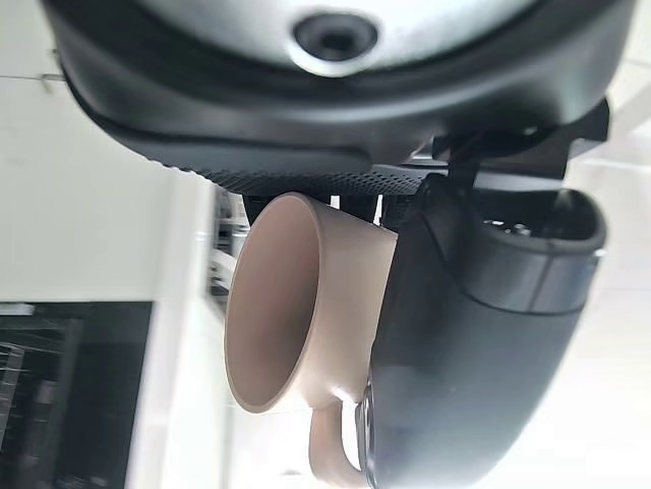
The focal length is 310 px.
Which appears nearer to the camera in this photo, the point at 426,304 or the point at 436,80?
the point at 436,80

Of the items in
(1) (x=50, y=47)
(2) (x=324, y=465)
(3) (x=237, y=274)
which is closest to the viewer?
(2) (x=324, y=465)

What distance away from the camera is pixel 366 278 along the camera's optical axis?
0.324 ft

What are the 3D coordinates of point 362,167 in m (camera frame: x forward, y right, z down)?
(0.073, 0.005, -0.021)

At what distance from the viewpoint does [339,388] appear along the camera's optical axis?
0.097 metres

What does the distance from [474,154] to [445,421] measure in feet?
0.201

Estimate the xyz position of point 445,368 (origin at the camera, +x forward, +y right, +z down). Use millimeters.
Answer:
(68, 23, 24)

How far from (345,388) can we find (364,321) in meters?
0.022

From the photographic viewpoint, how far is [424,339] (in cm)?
6.9

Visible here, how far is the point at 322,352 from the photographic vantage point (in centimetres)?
9.2

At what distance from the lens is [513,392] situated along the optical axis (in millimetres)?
69

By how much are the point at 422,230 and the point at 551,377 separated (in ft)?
0.146

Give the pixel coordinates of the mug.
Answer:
(294, 306)

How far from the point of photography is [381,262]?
0.102 metres

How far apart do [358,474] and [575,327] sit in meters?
0.076

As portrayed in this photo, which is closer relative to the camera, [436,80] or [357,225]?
[436,80]

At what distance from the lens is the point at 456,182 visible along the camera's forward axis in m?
0.061

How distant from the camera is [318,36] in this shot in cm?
4.3
